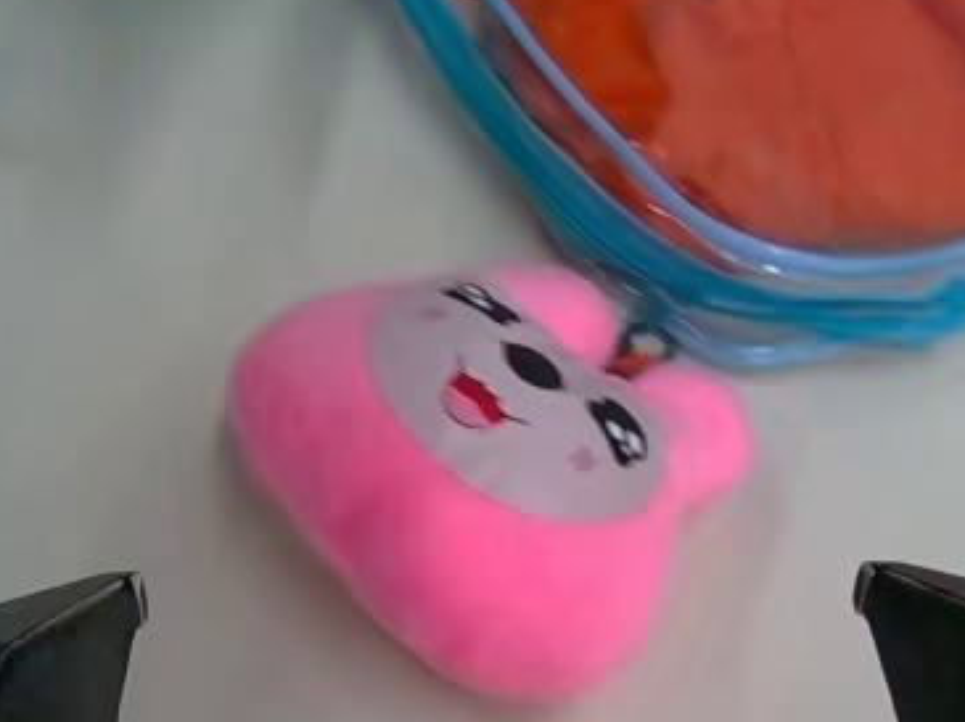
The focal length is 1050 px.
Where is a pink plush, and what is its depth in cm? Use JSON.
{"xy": [493, 487], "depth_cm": 17.4}
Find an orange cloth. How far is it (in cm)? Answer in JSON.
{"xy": [852, 62], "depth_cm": 26.6}
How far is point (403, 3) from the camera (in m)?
0.274
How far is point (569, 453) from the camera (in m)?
0.180
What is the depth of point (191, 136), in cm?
26.8
